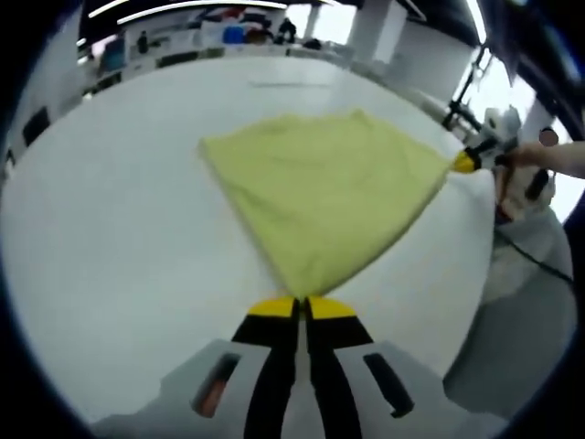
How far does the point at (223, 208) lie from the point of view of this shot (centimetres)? 15.8 cm or so.
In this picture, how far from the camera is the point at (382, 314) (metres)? About 0.127 m from the camera.
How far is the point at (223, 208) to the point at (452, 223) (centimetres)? It's about 29.0 cm.
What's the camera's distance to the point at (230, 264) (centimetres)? Around 13.0 cm.
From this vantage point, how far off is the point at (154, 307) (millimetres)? It's about 95 mm away.
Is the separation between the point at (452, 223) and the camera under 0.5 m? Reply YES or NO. YES
